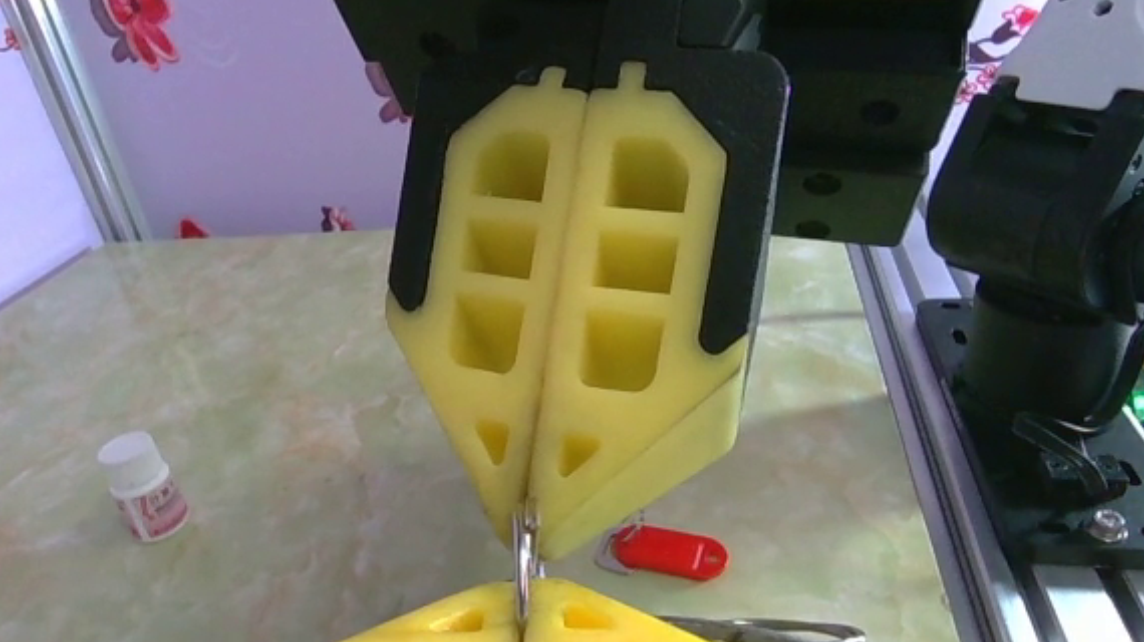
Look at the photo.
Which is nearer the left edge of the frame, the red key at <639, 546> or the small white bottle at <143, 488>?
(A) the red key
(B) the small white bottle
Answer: B
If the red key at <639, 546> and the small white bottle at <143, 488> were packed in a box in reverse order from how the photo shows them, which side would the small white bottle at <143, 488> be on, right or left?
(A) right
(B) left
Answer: A
